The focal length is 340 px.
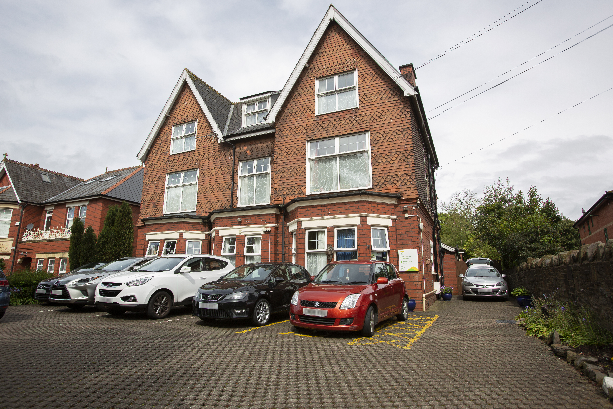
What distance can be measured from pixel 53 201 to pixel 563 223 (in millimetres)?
45448

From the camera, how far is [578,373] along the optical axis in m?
4.82

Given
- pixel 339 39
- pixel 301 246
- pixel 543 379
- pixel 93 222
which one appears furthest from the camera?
pixel 93 222

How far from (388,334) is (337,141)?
869 centimetres

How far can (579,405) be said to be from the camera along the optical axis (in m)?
3.78

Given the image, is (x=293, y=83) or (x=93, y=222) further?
(x=93, y=222)

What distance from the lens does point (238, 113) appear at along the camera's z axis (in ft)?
65.9

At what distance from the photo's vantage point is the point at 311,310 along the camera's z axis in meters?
7.10

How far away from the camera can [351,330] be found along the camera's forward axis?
22.2 feet

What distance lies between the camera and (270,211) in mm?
14555

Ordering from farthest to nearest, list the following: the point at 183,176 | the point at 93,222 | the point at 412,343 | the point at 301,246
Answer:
the point at 93,222, the point at 183,176, the point at 301,246, the point at 412,343

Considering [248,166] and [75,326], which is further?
[248,166]

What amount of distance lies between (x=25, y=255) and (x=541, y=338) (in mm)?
33506

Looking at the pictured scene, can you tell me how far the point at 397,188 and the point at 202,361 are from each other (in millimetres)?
9329

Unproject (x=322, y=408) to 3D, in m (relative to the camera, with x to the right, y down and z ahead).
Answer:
(0.17, 2.16, 3.65)

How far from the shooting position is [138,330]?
7.69 m

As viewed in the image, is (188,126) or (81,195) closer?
(188,126)

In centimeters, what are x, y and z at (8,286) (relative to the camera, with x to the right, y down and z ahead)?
(-750, 206, 868)

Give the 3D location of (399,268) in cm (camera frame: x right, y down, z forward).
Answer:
(319, 222, 1188)

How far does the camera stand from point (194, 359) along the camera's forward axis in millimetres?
5395

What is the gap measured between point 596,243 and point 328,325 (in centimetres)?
500

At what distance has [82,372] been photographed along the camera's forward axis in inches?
186

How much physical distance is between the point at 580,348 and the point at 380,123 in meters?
9.72
